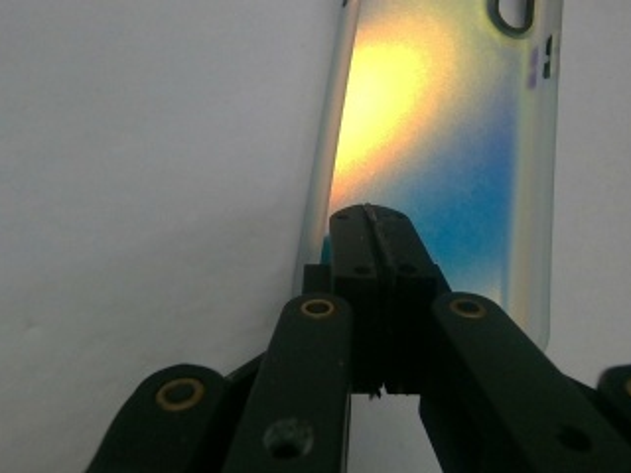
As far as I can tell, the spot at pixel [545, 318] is 13 cm from the camera.
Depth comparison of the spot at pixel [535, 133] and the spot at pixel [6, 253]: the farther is the spot at pixel [535, 133].
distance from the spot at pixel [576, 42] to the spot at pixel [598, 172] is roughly 5 cm
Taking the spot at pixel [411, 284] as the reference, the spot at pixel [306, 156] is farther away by 4 cm.
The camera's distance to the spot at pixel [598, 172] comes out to 15 cm.
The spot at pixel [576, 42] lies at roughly 16 cm from the camera.
